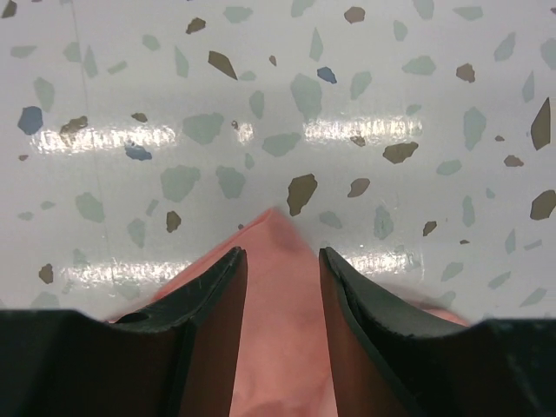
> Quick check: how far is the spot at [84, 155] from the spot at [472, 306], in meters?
0.242 m or so.
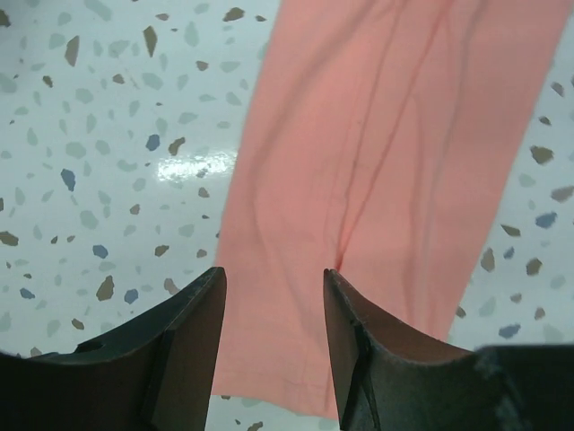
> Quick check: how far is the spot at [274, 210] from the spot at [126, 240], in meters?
0.142 m or so.
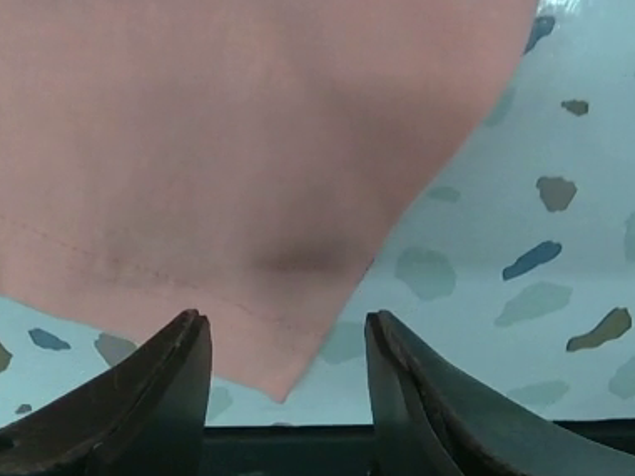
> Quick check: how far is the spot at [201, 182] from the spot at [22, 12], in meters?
0.053 m or so.
